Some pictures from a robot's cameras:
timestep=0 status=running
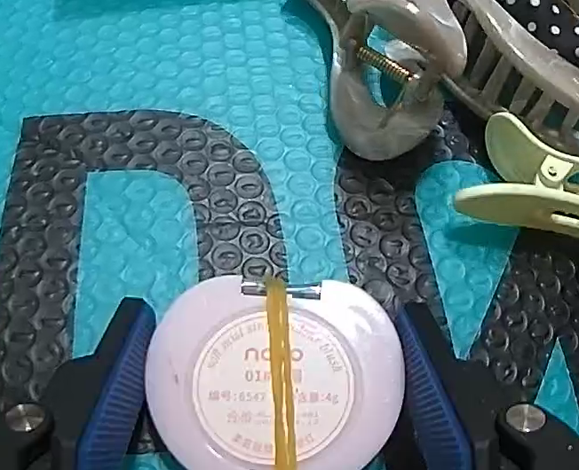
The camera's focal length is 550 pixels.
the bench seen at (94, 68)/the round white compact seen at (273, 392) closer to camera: the round white compact
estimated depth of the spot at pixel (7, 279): 0.133 metres
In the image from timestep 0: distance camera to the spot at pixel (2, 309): 0.129 metres
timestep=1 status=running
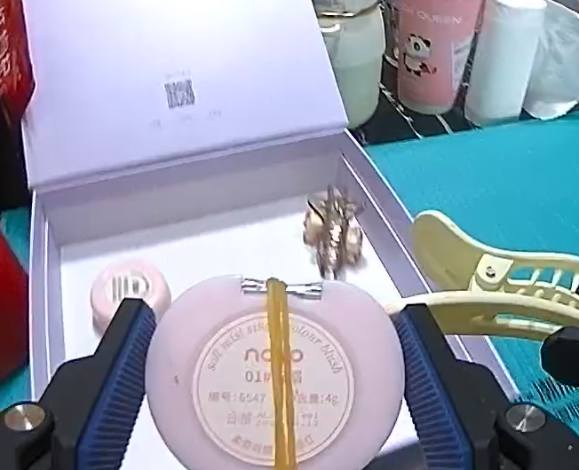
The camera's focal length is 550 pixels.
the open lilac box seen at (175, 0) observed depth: 0.364 metres
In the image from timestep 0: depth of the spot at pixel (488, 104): 0.160 metres
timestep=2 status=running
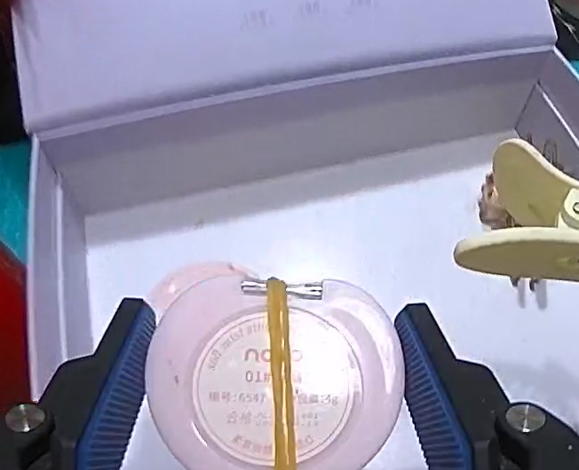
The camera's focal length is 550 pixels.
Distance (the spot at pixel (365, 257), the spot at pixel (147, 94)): 0.107 metres
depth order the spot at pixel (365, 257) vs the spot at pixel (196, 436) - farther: the spot at pixel (365, 257)
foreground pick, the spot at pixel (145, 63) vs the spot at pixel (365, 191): the spot at pixel (145, 63)
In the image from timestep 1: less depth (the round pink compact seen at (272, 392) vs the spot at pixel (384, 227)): the round pink compact seen at (272, 392)
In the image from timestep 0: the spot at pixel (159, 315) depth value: 0.133 metres
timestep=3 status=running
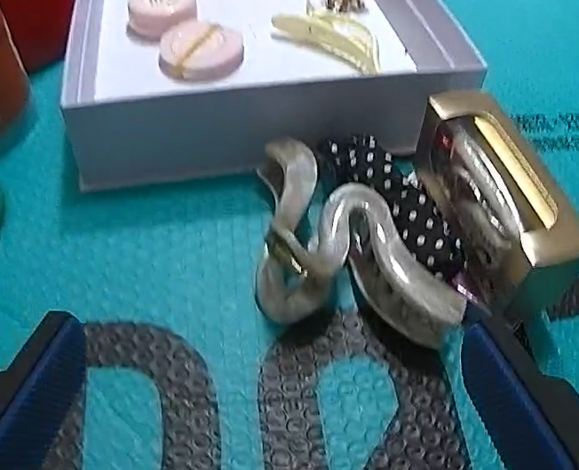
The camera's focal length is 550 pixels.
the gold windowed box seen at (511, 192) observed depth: 0.211 metres
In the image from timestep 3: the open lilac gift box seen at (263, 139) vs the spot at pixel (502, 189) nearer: the spot at pixel (502, 189)
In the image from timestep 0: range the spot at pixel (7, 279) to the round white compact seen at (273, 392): 0.079 metres
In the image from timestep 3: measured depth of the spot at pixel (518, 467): 0.088 metres
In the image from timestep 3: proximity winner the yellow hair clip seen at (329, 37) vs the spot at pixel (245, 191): the spot at pixel (245, 191)
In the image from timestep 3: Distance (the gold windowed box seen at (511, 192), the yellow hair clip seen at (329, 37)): 0.188 metres
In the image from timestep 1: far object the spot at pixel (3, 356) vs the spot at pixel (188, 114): the spot at pixel (188, 114)
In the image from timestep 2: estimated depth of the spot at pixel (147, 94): 0.185 metres
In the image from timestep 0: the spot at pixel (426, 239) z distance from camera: 0.152 metres
